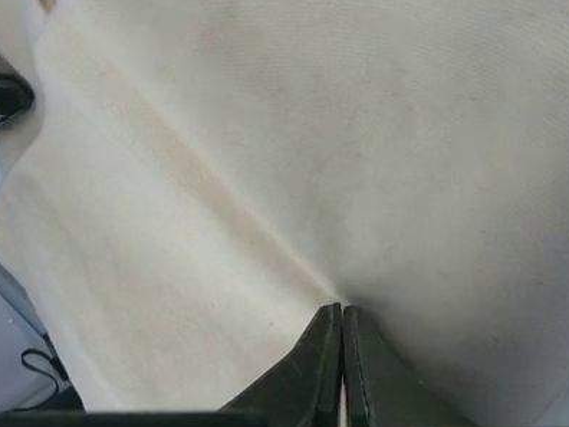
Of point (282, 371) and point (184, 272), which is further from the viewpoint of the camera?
point (184, 272)

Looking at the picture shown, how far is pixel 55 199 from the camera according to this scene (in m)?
0.247

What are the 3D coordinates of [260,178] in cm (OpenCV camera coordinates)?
(-0.6, -0.9, 14.5)

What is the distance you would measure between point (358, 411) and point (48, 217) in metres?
0.213

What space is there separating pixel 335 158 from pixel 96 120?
10.2cm

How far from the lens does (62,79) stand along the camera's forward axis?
198 mm

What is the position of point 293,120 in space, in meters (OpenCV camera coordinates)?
(0.002, -0.021, 0.129)

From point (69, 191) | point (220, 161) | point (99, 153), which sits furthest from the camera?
point (69, 191)

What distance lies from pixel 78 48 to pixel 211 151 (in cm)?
6.4

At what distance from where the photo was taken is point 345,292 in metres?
0.139

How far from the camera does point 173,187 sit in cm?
17.9

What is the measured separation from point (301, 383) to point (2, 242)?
0.839ft

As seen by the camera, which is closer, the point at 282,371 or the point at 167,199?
the point at 282,371

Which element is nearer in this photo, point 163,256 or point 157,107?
point 157,107

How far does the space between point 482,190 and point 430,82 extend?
0.022m

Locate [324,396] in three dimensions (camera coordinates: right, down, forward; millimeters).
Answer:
(6, 29, 88)

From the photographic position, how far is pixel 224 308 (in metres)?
0.186

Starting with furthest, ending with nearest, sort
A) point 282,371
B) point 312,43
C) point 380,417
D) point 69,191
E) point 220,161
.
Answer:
point 69,191
point 220,161
point 312,43
point 282,371
point 380,417

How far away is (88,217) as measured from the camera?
23.4 centimetres

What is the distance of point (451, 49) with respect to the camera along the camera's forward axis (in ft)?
0.312

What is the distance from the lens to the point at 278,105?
0.131 metres

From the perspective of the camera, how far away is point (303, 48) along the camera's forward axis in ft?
0.392

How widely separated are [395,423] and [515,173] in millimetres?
47
